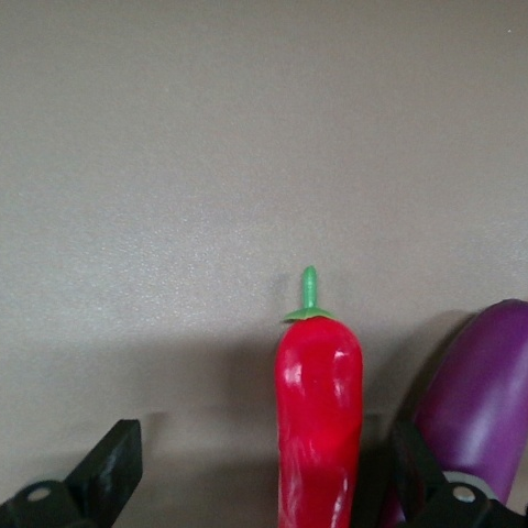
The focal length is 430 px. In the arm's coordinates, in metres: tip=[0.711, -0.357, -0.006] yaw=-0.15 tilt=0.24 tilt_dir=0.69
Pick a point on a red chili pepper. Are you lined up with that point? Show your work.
Red chili pepper: pixel (319, 418)
Spot straight below the gripper: (268, 429)
Gap right in the image ≈ 0.015 m
Gap up in the image ≈ 0.009 m
Image right, in the arm's axes = (cos(yaw), sin(yaw)) = (cos(-0.15), sin(-0.15)) = (0.989, -0.149)
Image up, in the arm's axes = (-sin(yaw), cos(yaw)) = (0.149, 0.989)
Move = gap right × image right + gap up × image up = 0.015 × (0.989, -0.149) + 0.009 × (0.149, 0.989) = (0.016, 0.007) m
Target = tip + move = (0.711, -0.357) + (0.016, 0.007) = (0.727, -0.350) m
Length of the move = √(0.016² + 0.007²) = 0.017 m
Lined up (within 0.02 m)? 0.017 < 0.02, so yes
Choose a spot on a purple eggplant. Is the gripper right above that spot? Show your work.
Purple eggplant: pixel (485, 400)
Spot straight below the gripper: (268, 429)
Gap right in the image ≈ 0.072 m
Gap up in the image ≈ 0.013 m
Image right, in the arm's axes = (cos(yaw), sin(yaw)) = (cos(-0.15), sin(-0.15)) = (0.989, -0.149)
Image up, in the arm's axes = (-sin(yaw), cos(yaw)) = (0.149, 0.989)
Move = gap right × image right + gap up × image up = 0.072 × (0.989, -0.149) + 0.013 × (0.149, 0.989) = (0.073, 0.002) m
Target = tip + move = (0.711, -0.357) + (0.073, 0.002) = (0.784, -0.355) m
Length of the move = √(0.073² + 0.002²) = 0.073 m
Lined up (within 0.02 m)? 0.073 ≥ 0.02, so no
